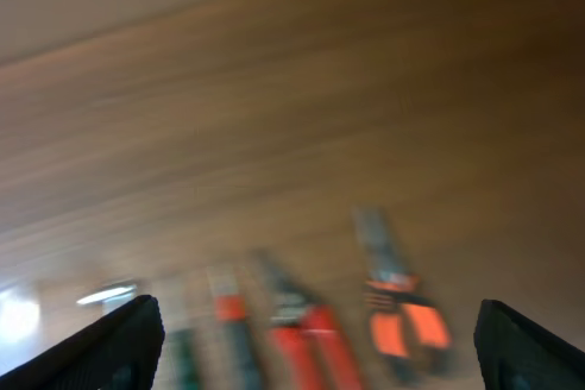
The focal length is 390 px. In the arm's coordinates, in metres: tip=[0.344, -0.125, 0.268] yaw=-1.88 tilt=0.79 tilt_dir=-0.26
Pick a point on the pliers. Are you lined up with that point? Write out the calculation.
Pliers: pixel (303, 320)
Where the gripper would land, going straight down: (333, 318)
Gap right in the image ≈ -0.028 m
Gap up in the image ≈ -0.002 m
Image right, in the arm's axes = (cos(yaw), sin(yaw)) = (cos(-1.88), sin(-1.88)) = (-0.304, -0.953)
Image up, in the arm's axes = (-sin(yaw), cos(yaw)) = (0.953, -0.304)
Move = gap right * image right + gap up * image up = -0.028 * (-0.304, -0.953) + (-0.002) * (0.953, -0.304) = (0.007, 0.027) m
Goal = tip + move = (0.344, -0.125) + (0.007, 0.027) = (0.351, -0.098) m
Distance to move = sqrt(0.007^2 + 0.027^2) = 0.028 m
Lined up (within 0.02 m)? 0.028 >= 0.02, so no
